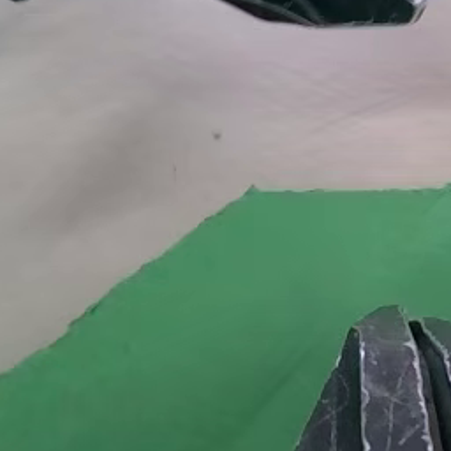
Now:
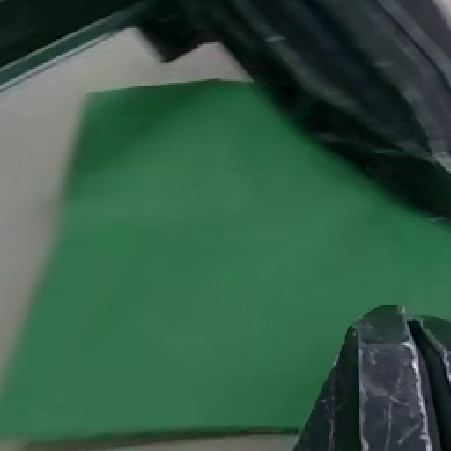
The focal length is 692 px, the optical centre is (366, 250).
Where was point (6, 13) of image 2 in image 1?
moved
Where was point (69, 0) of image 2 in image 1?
moved
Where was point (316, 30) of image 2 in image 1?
moved
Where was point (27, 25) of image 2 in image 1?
moved
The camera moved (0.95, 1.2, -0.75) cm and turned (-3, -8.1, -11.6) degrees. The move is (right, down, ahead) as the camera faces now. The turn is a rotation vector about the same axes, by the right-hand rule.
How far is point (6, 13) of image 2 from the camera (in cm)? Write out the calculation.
Match in image 1: it moved, so can't triangulate
Estimated depth ≈ 13.9 cm
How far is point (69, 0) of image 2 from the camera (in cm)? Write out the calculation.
Match in image 1: it moved, so can't triangulate
Estimated depth ≈ 14.1 cm
